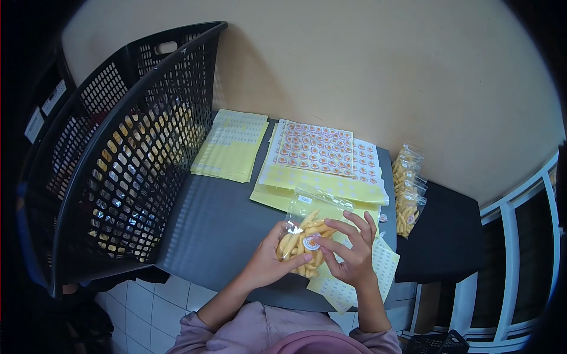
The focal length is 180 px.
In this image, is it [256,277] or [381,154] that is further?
[381,154]

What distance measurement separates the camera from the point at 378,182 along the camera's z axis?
0.483m

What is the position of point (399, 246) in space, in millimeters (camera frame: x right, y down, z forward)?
(534, 301, 767)

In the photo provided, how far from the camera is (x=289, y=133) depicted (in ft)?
1.699

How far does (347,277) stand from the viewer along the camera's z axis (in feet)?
0.804

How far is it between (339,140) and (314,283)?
400 millimetres

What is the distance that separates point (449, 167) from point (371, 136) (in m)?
0.364

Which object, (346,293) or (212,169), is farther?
(212,169)

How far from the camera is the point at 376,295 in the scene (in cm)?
26.7

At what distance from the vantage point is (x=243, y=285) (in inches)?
9.27

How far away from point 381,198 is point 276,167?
27.9cm

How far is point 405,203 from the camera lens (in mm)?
487

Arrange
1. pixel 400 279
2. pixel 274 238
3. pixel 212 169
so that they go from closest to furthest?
pixel 274 238 < pixel 212 169 < pixel 400 279

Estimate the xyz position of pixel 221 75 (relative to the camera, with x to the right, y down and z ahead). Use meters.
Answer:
(-0.199, -0.308, 0.408)

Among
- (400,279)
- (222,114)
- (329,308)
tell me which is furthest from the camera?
(400,279)

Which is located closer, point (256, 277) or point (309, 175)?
point (256, 277)

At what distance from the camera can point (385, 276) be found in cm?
37.5

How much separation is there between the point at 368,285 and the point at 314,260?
0.105 meters

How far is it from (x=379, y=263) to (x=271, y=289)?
10.51 inches

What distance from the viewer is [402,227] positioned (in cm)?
47.5

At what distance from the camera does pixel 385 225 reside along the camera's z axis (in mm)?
439

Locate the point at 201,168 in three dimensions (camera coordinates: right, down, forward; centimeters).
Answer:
(-23.9, -4.6, 43.3)

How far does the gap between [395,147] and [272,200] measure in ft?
1.512
